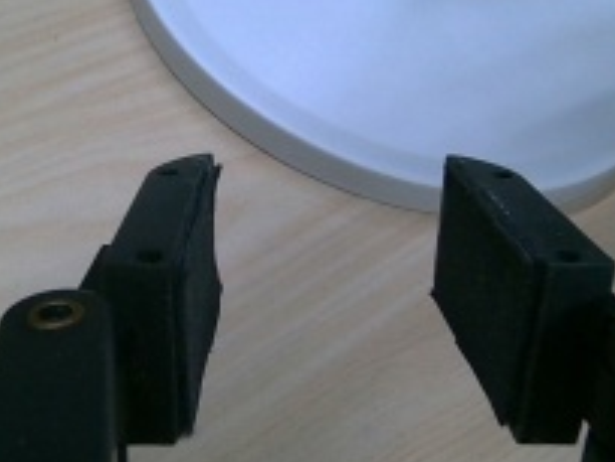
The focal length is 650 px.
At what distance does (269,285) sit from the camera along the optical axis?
171mm

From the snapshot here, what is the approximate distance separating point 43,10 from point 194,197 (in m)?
0.140

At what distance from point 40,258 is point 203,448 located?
0.061 m

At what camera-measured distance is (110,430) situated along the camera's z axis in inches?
2.29

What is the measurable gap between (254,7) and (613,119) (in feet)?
0.419

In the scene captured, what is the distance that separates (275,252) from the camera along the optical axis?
176mm

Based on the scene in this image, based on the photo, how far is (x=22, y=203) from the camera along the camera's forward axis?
0.164 meters

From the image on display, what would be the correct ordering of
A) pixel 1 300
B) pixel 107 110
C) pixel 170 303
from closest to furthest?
pixel 170 303 → pixel 1 300 → pixel 107 110

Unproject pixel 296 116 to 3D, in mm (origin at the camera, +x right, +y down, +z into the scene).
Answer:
(-3, -33, 189)

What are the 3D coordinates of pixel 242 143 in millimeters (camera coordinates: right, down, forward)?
(-19, -26, 193)

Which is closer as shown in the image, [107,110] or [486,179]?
[486,179]

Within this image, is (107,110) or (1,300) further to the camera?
(107,110)

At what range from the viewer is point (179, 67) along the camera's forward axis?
19.5 cm

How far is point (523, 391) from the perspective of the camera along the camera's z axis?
8.5 cm

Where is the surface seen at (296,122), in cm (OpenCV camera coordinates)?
(-0.3, -3.1, 18.7)

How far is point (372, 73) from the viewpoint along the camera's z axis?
207mm

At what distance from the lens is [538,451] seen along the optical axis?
0.546 ft

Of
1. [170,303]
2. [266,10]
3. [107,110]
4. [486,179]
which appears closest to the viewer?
[170,303]

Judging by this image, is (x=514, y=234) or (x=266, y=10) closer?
(x=514, y=234)

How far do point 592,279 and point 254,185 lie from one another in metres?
0.119

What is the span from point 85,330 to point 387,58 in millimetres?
165

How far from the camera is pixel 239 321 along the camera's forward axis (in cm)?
16.3

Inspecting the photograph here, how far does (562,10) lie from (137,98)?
0.167 meters
